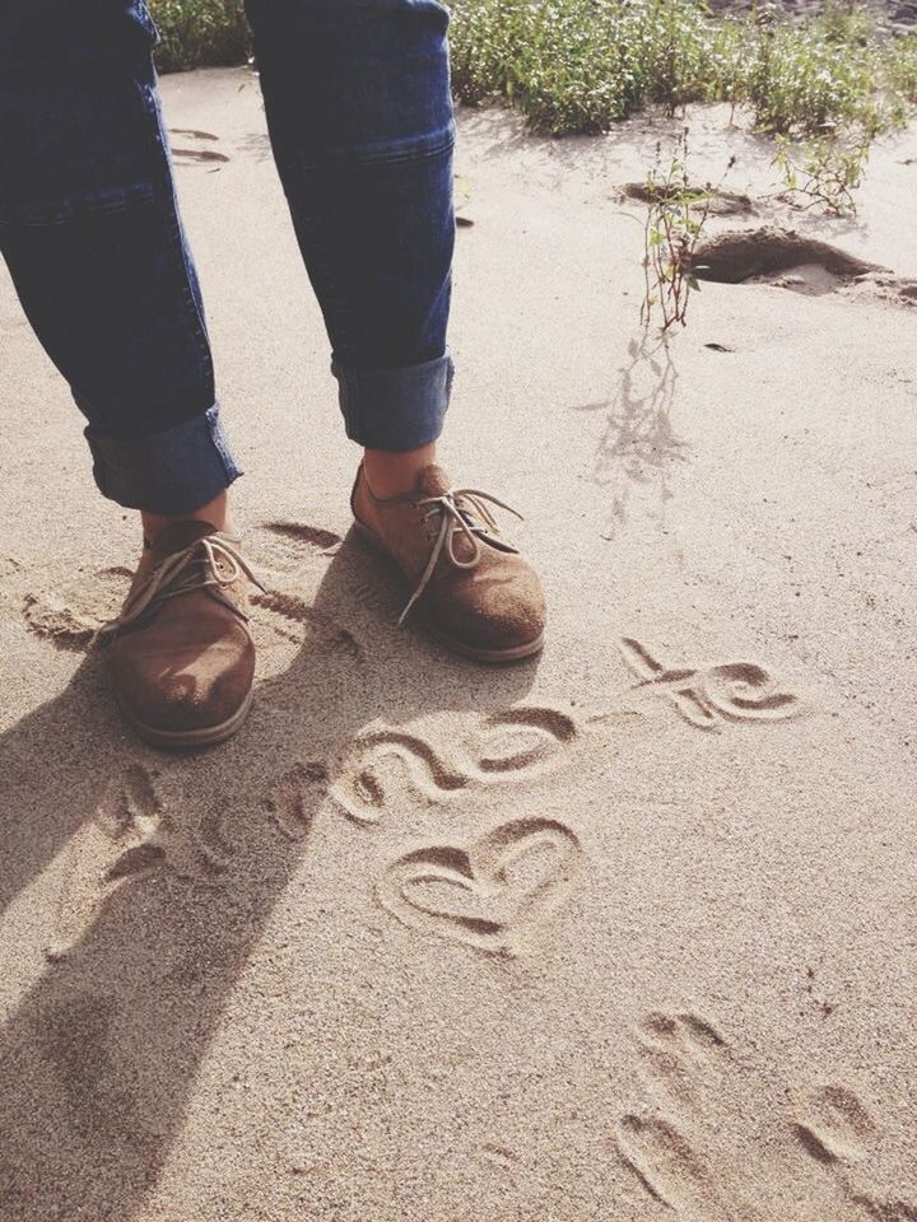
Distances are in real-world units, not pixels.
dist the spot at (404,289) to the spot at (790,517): 0.49 m
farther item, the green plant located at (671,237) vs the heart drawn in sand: The green plant
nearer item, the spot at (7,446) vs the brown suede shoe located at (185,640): The brown suede shoe located at (185,640)
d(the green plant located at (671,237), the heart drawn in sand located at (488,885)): 1.19 m
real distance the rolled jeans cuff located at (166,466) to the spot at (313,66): 0.34 m
